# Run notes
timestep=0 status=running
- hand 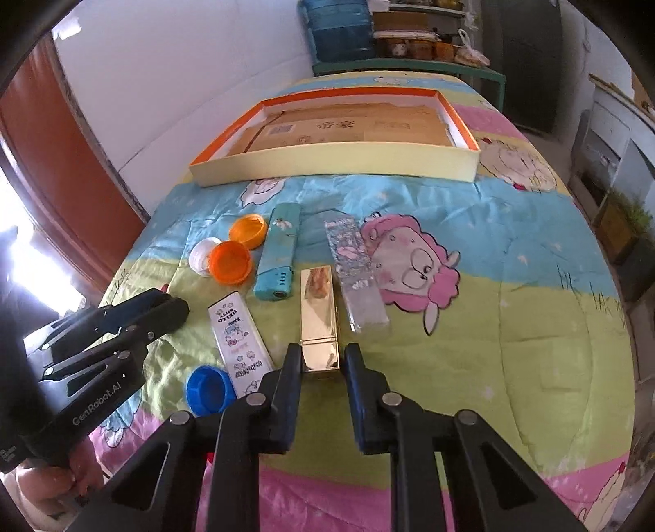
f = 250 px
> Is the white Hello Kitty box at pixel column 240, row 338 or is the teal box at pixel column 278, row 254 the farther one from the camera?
The teal box is deeper.
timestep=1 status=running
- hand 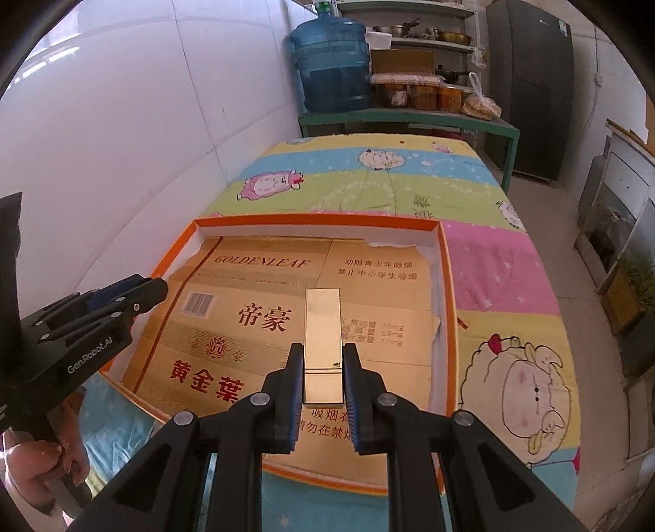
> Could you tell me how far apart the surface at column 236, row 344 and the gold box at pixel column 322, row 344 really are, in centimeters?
My estimate is 11.3 cm.
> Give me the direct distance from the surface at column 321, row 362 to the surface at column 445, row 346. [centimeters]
They're about 9.9 cm apart.
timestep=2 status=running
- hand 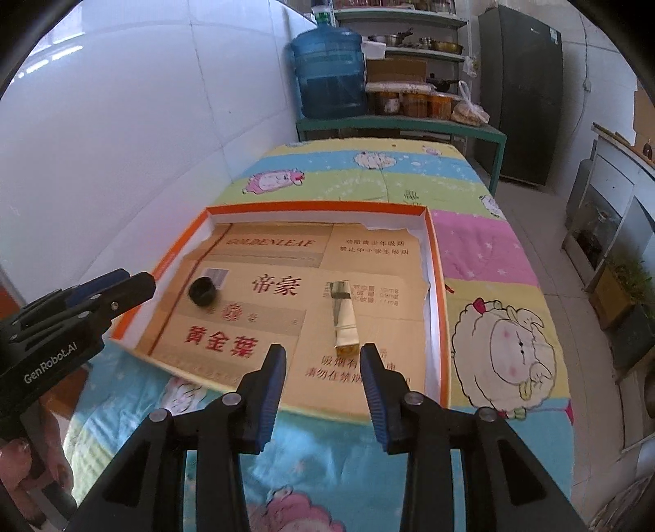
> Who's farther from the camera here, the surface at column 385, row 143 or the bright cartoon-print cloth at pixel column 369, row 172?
The surface at column 385, row 143 lies farther out.
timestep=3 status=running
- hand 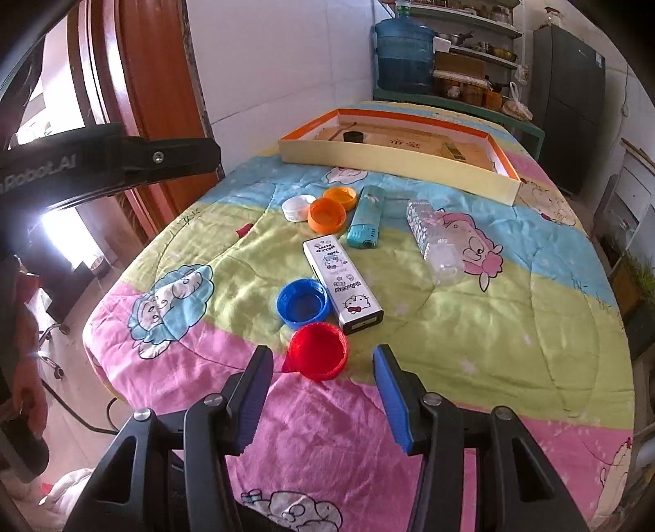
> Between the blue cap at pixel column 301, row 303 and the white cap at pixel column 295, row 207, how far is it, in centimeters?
About 10.0 cm.
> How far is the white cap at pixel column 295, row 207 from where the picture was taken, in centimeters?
I'd say 21.4 cm.
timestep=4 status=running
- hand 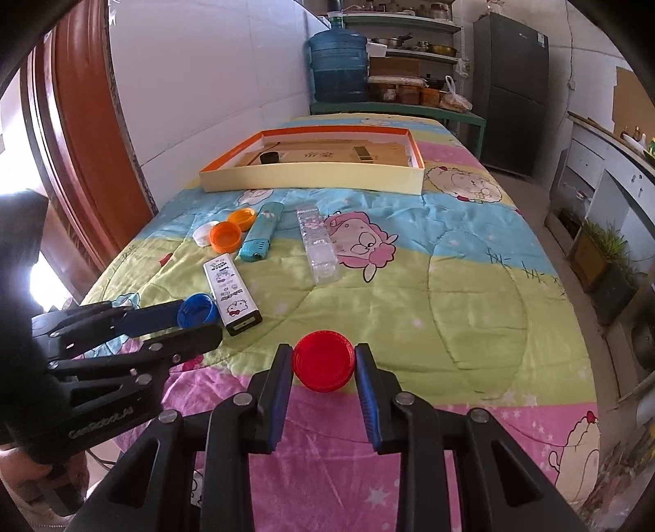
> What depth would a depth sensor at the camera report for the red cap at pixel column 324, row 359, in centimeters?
It's about 11.6 cm away.
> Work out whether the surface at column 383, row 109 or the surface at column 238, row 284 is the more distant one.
It's the surface at column 383, row 109.
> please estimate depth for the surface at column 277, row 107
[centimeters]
Around 63.8 cm.
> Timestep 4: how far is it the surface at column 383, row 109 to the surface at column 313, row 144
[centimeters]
Roughly 73.9 cm.
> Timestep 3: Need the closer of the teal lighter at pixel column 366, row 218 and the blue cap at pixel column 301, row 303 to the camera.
That would be the blue cap.
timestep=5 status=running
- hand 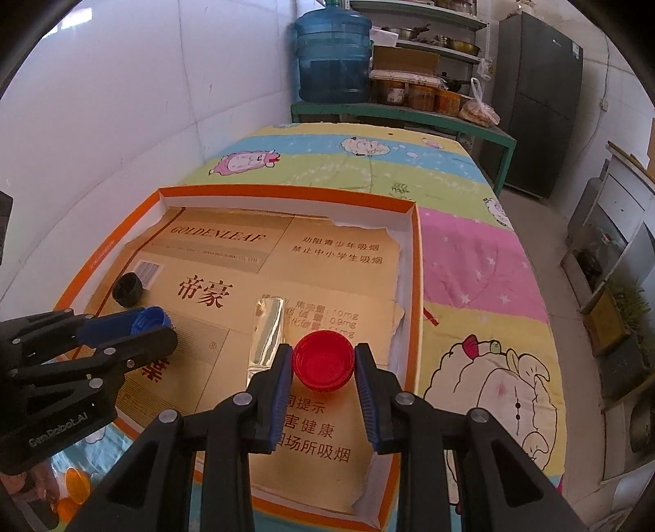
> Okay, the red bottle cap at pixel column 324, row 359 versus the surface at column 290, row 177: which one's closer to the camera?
The red bottle cap at pixel column 324, row 359, I think.
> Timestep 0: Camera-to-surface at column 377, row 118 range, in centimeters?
27.4 cm from the camera.
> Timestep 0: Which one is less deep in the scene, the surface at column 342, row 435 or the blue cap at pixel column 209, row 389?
Should be the surface at column 342, row 435.
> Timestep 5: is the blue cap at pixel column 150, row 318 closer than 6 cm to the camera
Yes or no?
no
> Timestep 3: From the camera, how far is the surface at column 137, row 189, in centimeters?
I'd estimate 23.9 cm.
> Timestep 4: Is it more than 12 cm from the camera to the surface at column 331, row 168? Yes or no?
yes
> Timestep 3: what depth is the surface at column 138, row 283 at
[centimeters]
18.3 cm from the camera.
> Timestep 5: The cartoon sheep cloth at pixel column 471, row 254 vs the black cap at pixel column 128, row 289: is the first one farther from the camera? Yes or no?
yes
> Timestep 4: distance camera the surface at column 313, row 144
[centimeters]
It's roughly 42.6 cm from the lens.
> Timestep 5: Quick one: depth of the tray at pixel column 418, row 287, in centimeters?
Approximately 14.2 cm.
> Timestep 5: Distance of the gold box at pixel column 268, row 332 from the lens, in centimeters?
Depth: 15.0 cm.
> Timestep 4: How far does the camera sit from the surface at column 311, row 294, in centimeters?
Somewhere near 17.7 cm.
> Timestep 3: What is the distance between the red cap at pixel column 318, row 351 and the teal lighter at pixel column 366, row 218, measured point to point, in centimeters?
It comes to 11.9 cm.
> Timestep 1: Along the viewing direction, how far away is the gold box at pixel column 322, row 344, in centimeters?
The depth is 11.7 cm.
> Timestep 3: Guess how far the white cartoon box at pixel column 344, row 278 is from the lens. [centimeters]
It's roughly 15.6 cm from the lens.
